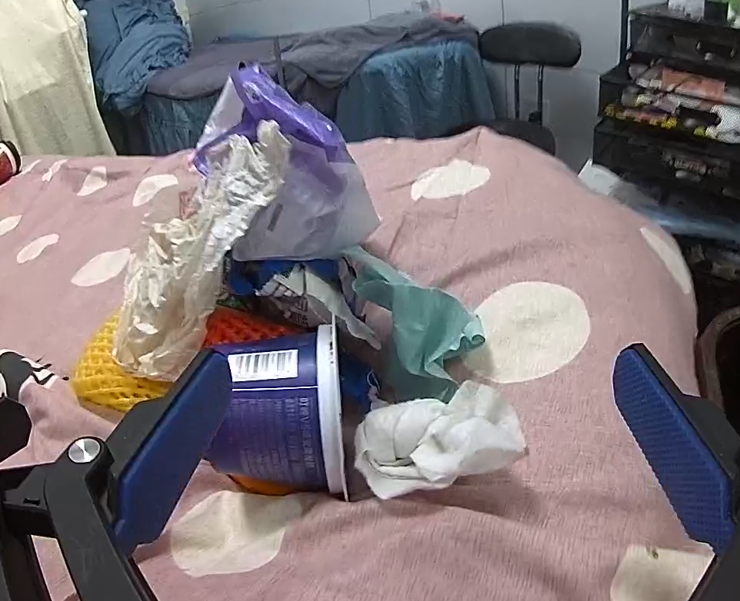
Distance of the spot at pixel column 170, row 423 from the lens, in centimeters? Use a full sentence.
Relative to the camera, the spot at pixel column 170, row 423 sits at a depth of 8.8 centimeters.

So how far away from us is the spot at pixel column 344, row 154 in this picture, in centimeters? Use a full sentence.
In camera coordinates, the spot at pixel column 344, row 154 has a depth of 19.7 centimeters.

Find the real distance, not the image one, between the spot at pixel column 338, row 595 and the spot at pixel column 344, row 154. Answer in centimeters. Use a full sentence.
The spot at pixel column 344, row 154 lies at a distance from the spot at pixel column 338, row 595 of about 17.9 centimeters.

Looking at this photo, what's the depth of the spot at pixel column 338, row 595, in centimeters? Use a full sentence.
The depth of the spot at pixel column 338, row 595 is 15.1 centimeters.

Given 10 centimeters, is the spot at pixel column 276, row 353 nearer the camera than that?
no

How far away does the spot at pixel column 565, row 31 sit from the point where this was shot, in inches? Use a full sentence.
The estimated depth of the spot at pixel column 565, row 31 from the camera is 41.0 inches.

